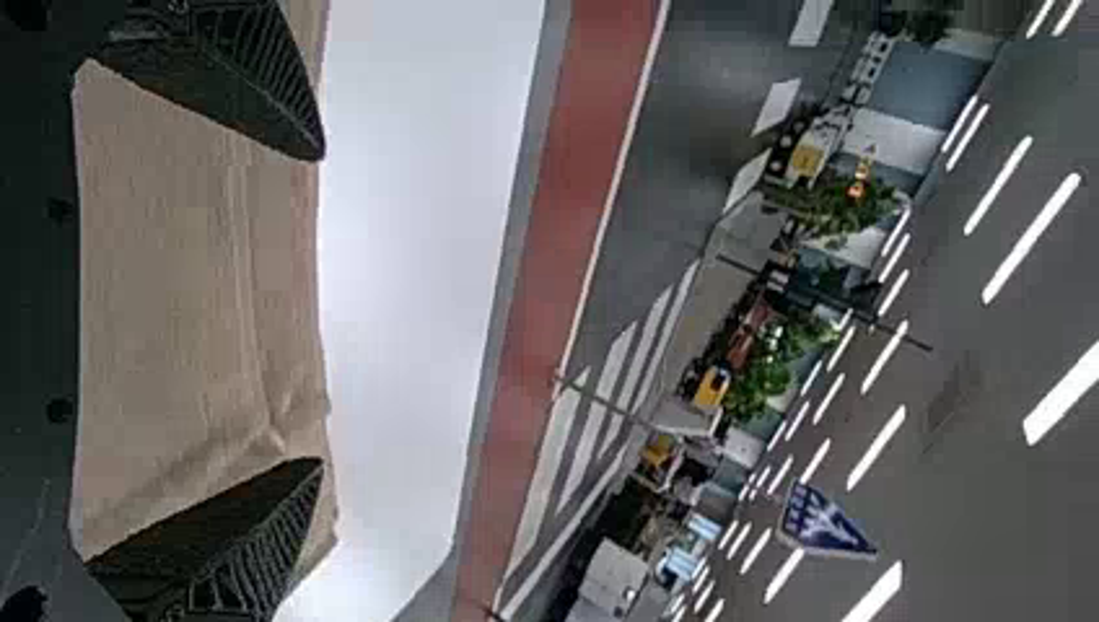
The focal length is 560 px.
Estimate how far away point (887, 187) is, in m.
8.994
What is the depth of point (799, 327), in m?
13.123
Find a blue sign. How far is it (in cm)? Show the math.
Location: (817, 529)
Edge pixels: (785, 511), (874, 544)
Size in pixels = sqrt((874 - 785)^2 + (544 - 511)^2) = 95 px
True size ≈ 48.1 cm
Distance = focal length * true size / size in pixels = 560 * 48.1 / 95 = 283.5 cm
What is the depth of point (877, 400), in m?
7.528
